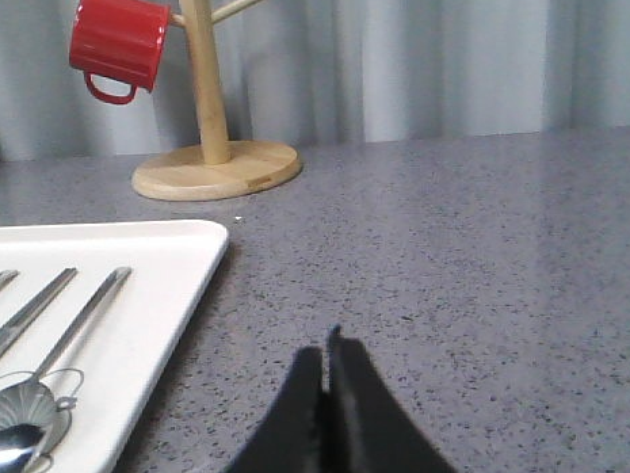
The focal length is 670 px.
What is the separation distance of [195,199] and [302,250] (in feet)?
0.467

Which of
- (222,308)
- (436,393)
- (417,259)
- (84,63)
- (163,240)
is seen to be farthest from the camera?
(84,63)

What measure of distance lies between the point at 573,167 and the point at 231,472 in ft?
1.720

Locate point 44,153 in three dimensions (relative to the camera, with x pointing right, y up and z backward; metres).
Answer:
(-0.288, 0.088, -0.713)

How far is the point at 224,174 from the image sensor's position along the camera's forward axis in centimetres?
56.1

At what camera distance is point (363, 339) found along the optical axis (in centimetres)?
32.8

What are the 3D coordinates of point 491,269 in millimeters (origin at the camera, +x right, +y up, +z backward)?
(102, -19, -389)

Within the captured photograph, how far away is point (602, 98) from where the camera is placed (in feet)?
2.128

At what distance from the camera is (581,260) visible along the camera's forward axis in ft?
1.279

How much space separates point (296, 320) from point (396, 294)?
59 mm

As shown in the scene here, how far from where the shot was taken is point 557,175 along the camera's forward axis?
0.531 m

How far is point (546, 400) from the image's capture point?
276mm

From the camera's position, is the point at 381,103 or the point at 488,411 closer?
the point at 488,411

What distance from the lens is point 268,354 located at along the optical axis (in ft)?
1.060

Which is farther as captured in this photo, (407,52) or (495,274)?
(407,52)

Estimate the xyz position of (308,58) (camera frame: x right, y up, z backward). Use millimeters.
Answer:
(-7, 175, -653)

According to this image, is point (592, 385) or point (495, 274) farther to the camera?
point (495, 274)

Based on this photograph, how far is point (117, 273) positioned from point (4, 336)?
0.262 ft

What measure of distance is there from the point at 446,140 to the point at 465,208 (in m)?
0.188

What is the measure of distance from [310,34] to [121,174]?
0.226 m

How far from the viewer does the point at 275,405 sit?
92mm

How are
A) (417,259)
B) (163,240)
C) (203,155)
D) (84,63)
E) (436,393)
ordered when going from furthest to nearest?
(203,155) → (84,63) → (163,240) → (417,259) → (436,393)

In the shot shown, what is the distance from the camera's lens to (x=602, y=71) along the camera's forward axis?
63.9cm
